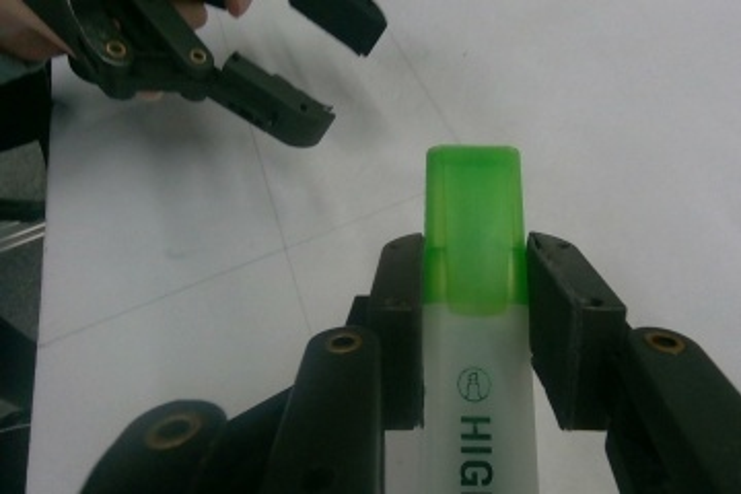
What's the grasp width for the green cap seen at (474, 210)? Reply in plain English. Best guess: 0.019m.
